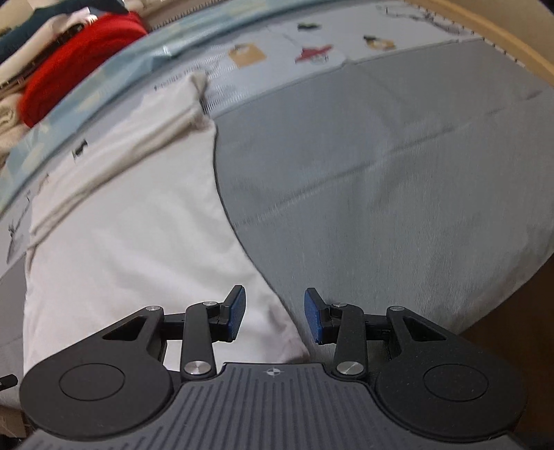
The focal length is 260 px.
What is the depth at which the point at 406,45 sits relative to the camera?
33.9 centimetres

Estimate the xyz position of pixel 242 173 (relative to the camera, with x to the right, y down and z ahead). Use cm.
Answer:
(-3.5, -6.5, 28.1)

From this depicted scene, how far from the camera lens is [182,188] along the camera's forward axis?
0.292 meters

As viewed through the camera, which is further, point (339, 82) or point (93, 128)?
point (93, 128)

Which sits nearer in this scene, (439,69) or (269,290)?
(269,290)

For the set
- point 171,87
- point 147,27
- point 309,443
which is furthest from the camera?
point 147,27

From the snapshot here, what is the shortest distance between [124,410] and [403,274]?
0.202 meters

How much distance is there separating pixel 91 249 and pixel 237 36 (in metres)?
0.587

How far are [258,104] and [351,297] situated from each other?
28.6 centimetres

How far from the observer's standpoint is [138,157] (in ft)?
1.132

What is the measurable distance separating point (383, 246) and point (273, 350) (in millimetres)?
123

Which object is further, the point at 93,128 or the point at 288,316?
the point at 93,128

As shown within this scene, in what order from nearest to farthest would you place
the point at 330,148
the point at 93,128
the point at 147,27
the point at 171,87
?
1. the point at 330,148
2. the point at 171,87
3. the point at 93,128
4. the point at 147,27

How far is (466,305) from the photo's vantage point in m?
0.162

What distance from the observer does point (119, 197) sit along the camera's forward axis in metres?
0.323

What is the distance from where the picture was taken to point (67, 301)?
10.68 inches

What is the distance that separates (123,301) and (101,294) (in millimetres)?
46

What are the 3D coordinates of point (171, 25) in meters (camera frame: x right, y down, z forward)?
(-0.349, -0.698, 0.613)

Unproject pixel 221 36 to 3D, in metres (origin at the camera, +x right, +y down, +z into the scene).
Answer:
(-0.144, -0.531, 0.544)

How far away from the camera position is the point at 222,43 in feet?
1.674

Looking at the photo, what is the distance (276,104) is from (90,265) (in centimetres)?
33.7

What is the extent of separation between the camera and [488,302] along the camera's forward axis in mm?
158

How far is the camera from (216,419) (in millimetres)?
41
